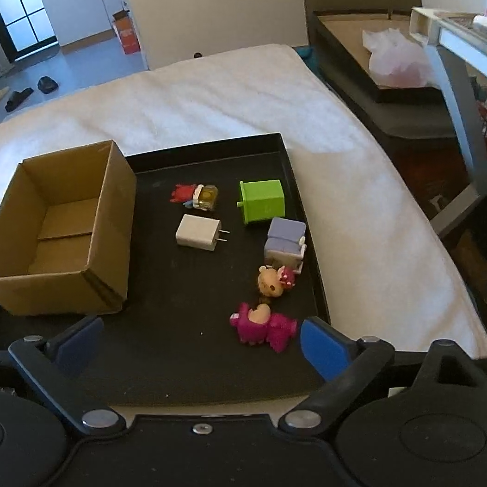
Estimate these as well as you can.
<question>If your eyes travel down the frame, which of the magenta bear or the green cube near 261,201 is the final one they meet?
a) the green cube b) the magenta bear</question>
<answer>b</answer>
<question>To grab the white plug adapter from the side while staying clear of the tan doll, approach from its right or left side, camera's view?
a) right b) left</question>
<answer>b</answer>
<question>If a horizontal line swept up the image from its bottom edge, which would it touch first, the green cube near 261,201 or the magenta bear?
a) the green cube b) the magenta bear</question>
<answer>b</answer>
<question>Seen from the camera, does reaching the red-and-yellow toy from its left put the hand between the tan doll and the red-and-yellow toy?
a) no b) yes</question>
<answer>a</answer>
